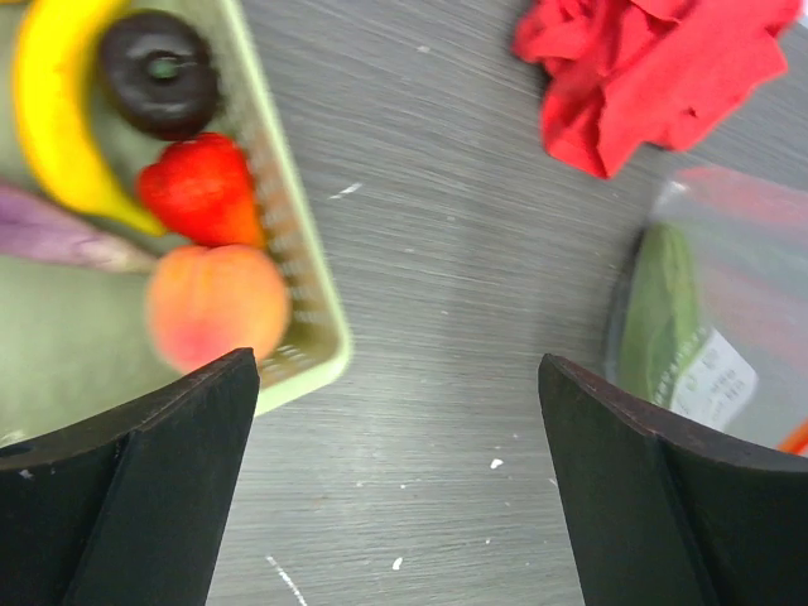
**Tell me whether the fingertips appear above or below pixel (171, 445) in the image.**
The fingertips appear above pixel (171, 445) in the image.

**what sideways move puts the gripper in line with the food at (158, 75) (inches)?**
Probably 4.6 in to the left.

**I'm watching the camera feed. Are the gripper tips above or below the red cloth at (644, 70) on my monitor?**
The gripper tips appear below the red cloth at (644, 70) in the shot.

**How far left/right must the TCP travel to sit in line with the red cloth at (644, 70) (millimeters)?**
Roughly 171 mm to the right for the red cloth at (644, 70).

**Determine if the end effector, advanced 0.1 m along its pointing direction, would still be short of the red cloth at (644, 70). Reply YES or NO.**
YES

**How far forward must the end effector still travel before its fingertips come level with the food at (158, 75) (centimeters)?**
Something like 15.3 cm.

